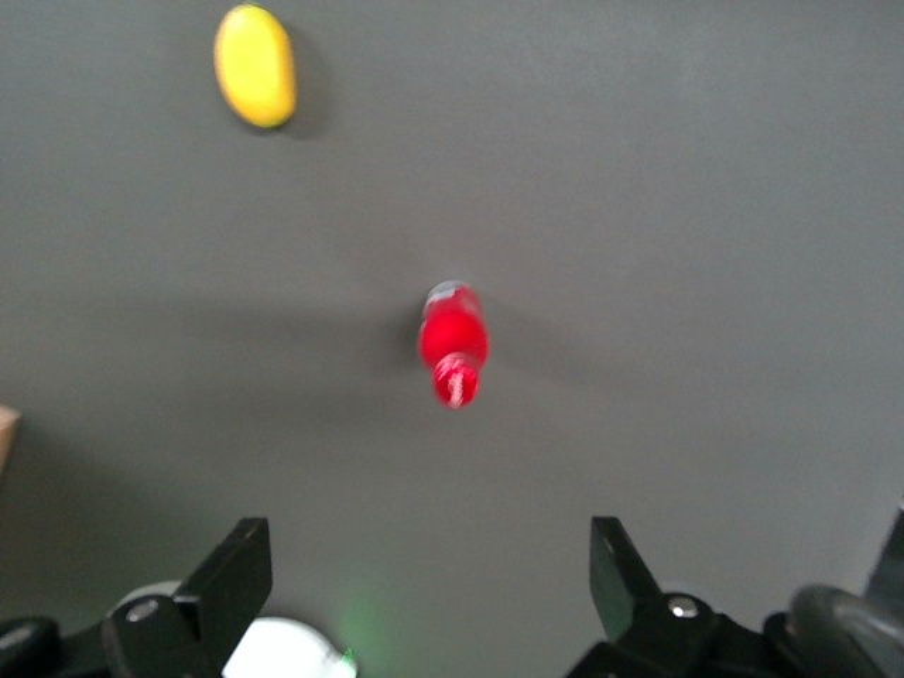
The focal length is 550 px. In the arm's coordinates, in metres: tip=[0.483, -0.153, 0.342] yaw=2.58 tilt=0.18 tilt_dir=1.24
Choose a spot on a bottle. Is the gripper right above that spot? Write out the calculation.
Bottle: pixel (454, 339)
Where the gripper would land: (432, 284)
Error right in the image ≈ 0.015 m
Error up in the image ≈ -0.011 m
Image right, in the arm's axes = (cos(yaw), sin(yaw)) = (cos(2.58), sin(2.58)) = (-0.846, 0.533)
Image up, in the arm's axes = (-sin(yaw), cos(yaw)) = (-0.533, -0.846)
Move = error right × image right + error up × image up = 0.015 × (-0.846, 0.533) + (-0.011) × (-0.533, -0.846) = (-0.007, 0.017) m
Goal = tip + move = (0.483, -0.153) + (-0.007, 0.017) = (0.476, -0.136) m
Length of the move = √((-0.007)² + 0.017²) = 0.018 m
Lined up (within 0.02 m)? 0.018 < 0.02, so yes
